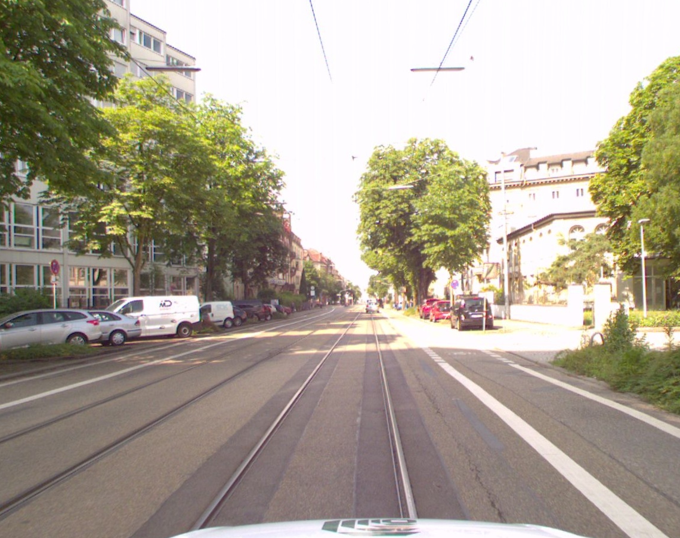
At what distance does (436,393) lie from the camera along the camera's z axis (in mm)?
9125

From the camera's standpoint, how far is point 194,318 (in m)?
27.7

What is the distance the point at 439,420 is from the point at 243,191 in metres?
34.7

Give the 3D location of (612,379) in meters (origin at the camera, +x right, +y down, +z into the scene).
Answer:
(4.93, 1.98, 10.19)

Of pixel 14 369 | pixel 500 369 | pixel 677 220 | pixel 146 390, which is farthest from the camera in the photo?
pixel 677 220

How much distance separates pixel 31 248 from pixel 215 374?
30.5 meters

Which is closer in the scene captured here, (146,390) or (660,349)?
(660,349)

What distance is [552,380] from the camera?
10781mm

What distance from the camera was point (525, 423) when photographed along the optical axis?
6.85 metres

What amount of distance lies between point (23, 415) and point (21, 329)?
12368mm

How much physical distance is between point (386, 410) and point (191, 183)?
27997mm

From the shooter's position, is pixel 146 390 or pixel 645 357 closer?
pixel 645 357

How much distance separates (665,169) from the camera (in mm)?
25411

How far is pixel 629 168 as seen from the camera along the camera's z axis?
37.3 m

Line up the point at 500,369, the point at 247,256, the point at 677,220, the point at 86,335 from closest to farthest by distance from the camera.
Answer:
the point at 500,369
the point at 86,335
the point at 677,220
the point at 247,256

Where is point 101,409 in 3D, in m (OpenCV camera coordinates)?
(-3.45, 2.03, 8.44)

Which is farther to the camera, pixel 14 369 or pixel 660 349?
pixel 14 369

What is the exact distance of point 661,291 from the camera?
4082 cm

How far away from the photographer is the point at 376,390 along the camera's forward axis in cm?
959

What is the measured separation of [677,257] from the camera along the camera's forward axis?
31800 millimetres

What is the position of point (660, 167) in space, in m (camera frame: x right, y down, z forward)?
(14.68, -4.55, 26.22)

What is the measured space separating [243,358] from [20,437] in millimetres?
8662

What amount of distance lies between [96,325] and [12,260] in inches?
768
